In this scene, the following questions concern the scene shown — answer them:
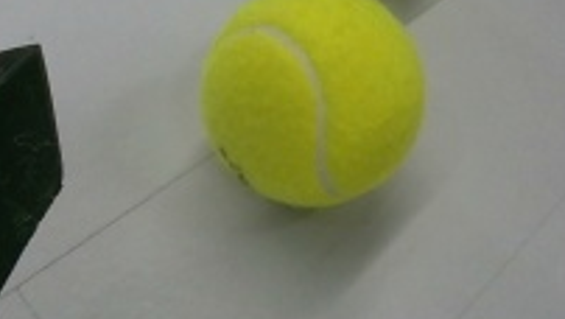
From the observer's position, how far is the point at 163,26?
9.28 inches

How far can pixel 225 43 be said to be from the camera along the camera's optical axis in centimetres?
16.7

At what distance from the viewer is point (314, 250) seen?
0.628ft

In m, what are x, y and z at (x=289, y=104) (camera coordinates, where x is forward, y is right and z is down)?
(0.153, 0.002, -0.014)

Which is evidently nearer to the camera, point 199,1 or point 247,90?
point 247,90

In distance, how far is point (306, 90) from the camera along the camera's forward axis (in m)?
0.152

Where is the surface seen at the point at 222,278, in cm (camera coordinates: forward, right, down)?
(18.3, -1.8, 3.5)

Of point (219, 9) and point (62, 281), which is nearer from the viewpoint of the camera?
point (62, 281)

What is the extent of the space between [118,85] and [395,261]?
0.114 m

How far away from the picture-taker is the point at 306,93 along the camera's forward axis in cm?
15.2

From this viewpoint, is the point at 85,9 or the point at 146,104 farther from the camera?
the point at 85,9

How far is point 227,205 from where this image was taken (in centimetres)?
19.6

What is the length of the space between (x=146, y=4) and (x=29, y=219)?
17.3cm

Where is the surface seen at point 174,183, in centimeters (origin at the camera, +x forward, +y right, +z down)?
(19.9, -3.5, 0.7)

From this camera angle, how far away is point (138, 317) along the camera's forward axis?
6.84 inches

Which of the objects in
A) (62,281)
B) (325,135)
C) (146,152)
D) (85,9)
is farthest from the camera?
(85,9)

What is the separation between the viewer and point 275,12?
160mm

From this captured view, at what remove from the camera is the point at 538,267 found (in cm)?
19.8

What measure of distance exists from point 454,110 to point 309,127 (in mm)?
96

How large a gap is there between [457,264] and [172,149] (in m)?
0.101

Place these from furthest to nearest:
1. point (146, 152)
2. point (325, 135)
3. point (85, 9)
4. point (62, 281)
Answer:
point (85, 9), point (146, 152), point (62, 281), point (325, 135)

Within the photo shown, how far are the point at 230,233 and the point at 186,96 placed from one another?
0.056 meters
